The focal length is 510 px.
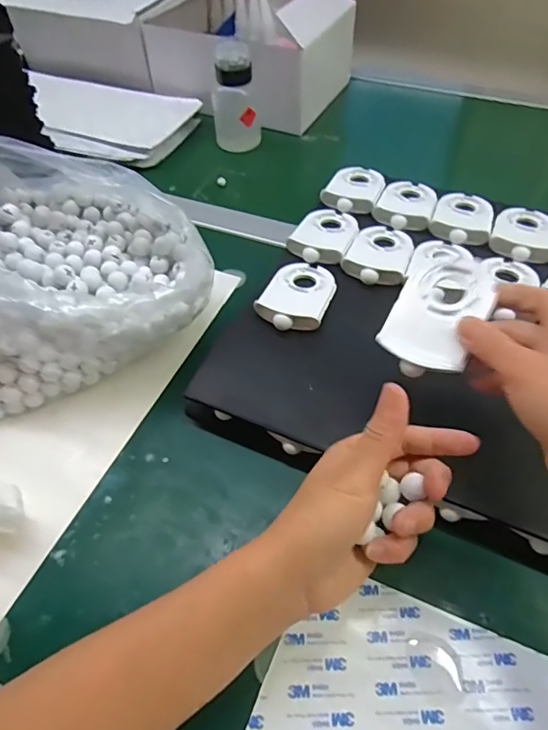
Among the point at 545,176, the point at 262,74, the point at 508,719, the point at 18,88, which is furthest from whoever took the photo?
the point at 545,176

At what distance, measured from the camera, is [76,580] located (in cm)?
33.5

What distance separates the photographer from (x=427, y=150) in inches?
72.21

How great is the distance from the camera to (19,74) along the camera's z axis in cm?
52.8

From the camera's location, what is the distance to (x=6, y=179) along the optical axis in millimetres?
477

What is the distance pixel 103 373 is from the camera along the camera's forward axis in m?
0.426

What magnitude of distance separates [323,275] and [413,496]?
9.48 inches

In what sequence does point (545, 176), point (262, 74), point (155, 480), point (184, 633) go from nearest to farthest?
1. point (184, 633)
2. point (155, 480)
3. point (262, 74)
4. point (545, 176)

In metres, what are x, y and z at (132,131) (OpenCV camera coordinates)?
(-0.189, -0.311, 0.676)

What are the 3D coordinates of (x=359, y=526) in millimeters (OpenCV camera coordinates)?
(46, 86, 269)

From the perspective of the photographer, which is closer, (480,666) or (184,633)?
(184,633)

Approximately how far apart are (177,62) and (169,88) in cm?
3.8

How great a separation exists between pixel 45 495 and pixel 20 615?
81 millimetres

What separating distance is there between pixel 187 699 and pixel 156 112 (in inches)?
27.64

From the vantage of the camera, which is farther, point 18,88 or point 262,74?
point 262,74

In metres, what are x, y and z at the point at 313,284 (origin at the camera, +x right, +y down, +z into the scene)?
(0.037, -0.073, 0.464)

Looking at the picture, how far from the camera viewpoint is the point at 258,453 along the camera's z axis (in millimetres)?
403

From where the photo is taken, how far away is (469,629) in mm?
314

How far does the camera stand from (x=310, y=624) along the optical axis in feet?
1.042

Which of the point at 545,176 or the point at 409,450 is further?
the point at 545,176

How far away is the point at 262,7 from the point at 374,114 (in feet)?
3.738

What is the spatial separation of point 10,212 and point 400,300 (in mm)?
353

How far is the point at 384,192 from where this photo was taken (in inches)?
21.92
